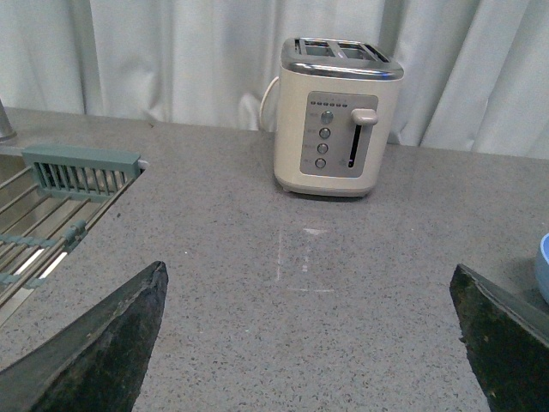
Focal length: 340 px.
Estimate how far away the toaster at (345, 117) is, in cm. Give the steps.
Physical size: about 14.3 cm
Edge pixels: (277, 113), (390, 121)
Size in the image = sqrt((390 - 277)^2 + (121 - 113)^2) = 113 px
Distance from the camera = focal length * physical size / size in the image = 340 * 14.3 / 113 = 43.0 cm
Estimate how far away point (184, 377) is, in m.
0.263
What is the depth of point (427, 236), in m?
0.439
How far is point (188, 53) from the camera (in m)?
0.648
